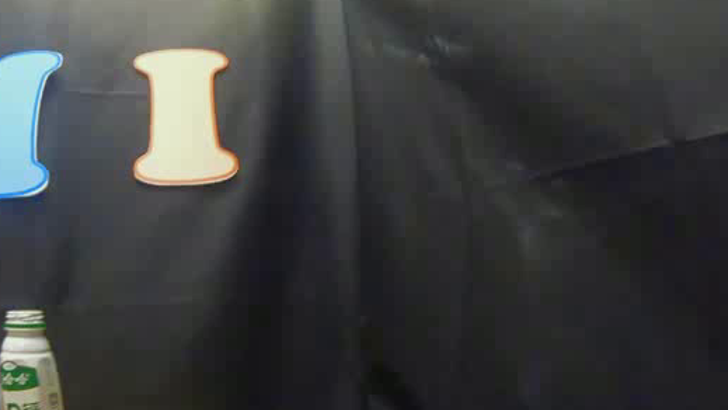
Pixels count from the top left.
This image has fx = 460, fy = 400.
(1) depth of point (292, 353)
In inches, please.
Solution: 26.0 in.
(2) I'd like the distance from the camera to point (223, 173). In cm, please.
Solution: 69.5 cm.
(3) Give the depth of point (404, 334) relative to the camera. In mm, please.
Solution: 648 mm.
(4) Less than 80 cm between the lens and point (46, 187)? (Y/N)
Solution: Y.
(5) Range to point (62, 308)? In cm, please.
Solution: 49.8 cm.
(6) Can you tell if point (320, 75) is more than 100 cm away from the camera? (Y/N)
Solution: N.
